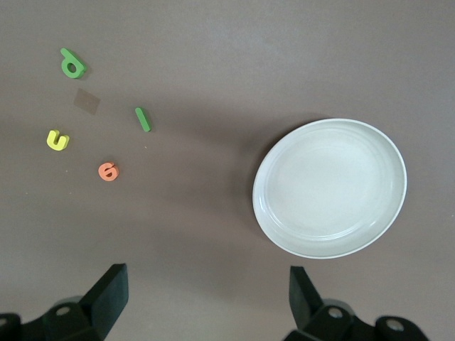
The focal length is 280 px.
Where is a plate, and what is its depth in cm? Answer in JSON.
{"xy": [329, 190], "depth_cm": 37.6}
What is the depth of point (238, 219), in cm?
39.9
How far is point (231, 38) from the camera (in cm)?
32.4
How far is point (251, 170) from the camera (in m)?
0.375
